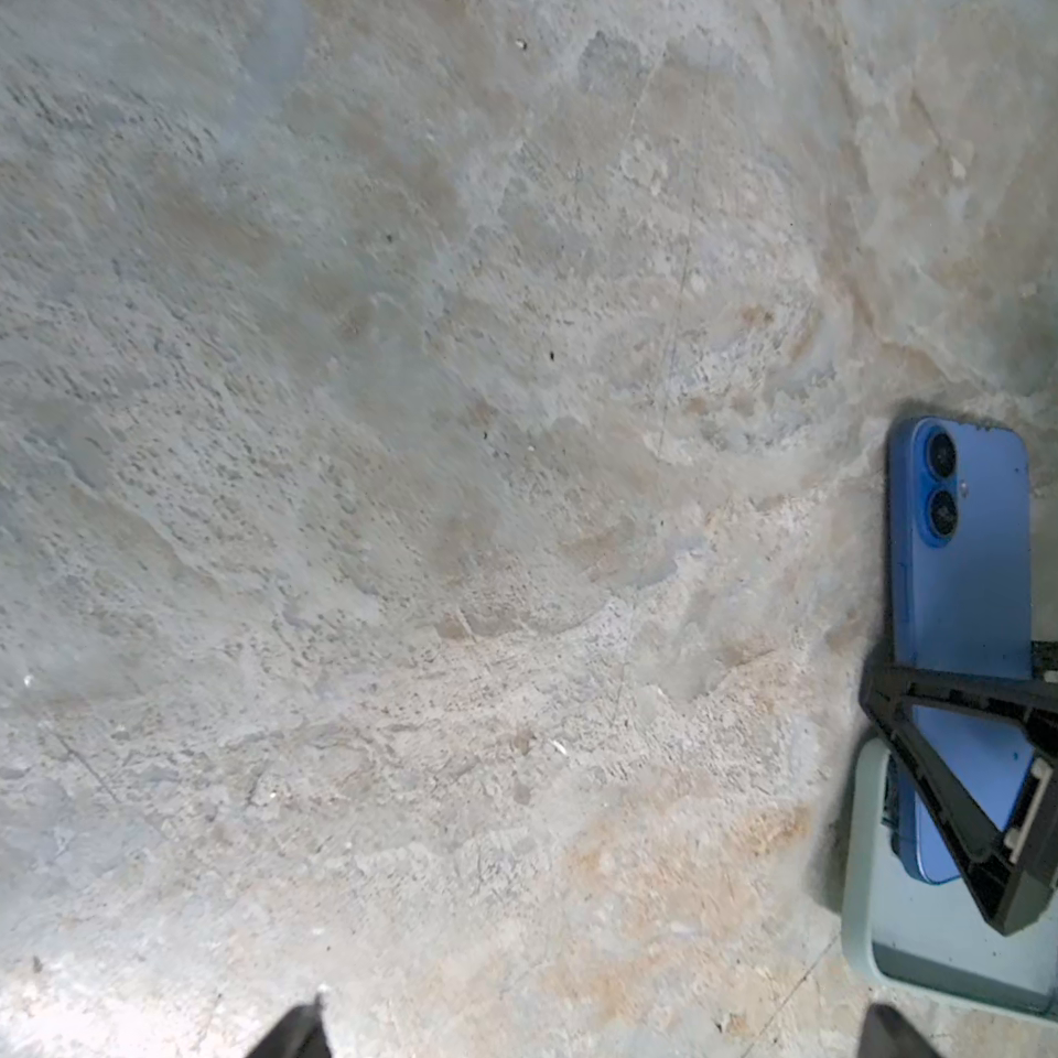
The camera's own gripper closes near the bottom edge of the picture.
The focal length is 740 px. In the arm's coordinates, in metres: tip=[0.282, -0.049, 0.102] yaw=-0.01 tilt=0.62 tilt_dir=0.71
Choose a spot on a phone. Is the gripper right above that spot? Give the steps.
Phone: pixel (958, 471)
Where the gripper would land: (389, 816)
Offset right in the picture ≈ 0.190 m
Offset up in the picture ≈ 0.085 m
Picture right, in the arm's axes = (cos(yaw), sin(yaw)) = (cos(-0.01), sin(-0.01)) = (1.000, -0.010)
Picture up, in the arm's axes = (-sin(yaw), cos(yaw)) = (0.010, 1.000)
Move = offset right · picture right + offset up · picture up = 0.190 · (1.000, -0.010) + 0.085 · (0.010, 1.000) = (0.191, 0.083) m
New position = tip + move = (0.282, -0.049) + (0.191, 0.083) = (0.473, 0.034) m
Length of the move = √(0.191² + 0.083²) = 0.208 m
Lined up (within 0.02 m)? 0.208 ≥ 0.02, so no
